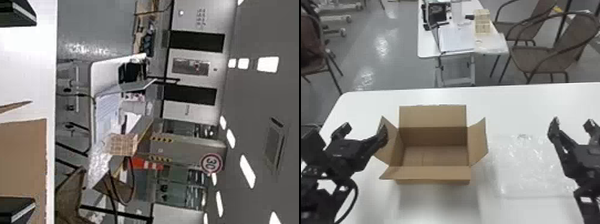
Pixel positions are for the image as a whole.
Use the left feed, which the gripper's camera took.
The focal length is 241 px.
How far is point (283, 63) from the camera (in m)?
4.23
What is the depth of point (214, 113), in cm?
1038.9
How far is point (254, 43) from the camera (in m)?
6.37
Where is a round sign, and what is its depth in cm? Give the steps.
Position in the image: (210, 162)
Edge pixels: (201, 163), (221, 163)
Size in pixels = 221 − 201 = 20 px
Real size ≈ 42.9 cm
Depth = focal length × real size / size in pixels = 241 × 42.9 / 20 = 516.9 cm
